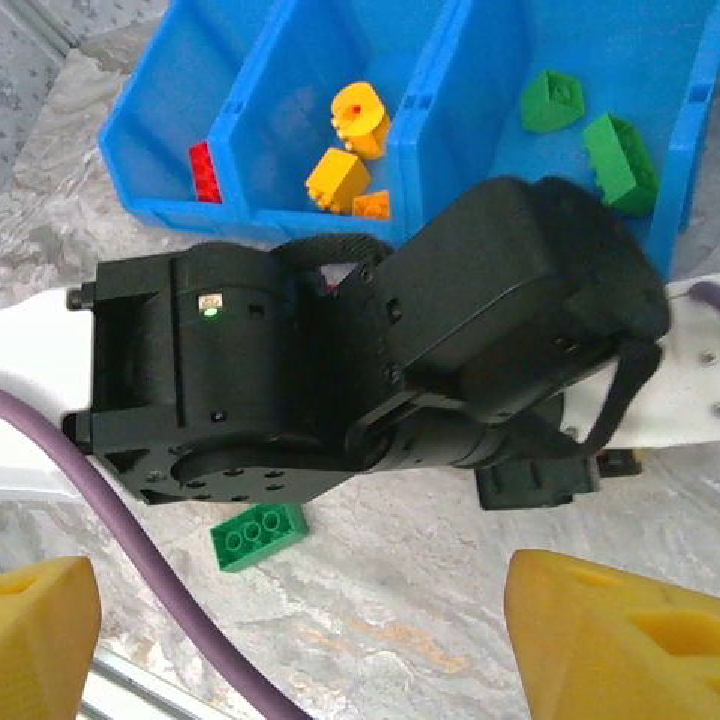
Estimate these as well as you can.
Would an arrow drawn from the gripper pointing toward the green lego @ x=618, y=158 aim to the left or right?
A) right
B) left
A
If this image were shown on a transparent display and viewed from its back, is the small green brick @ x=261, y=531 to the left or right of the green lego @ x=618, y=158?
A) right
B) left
A
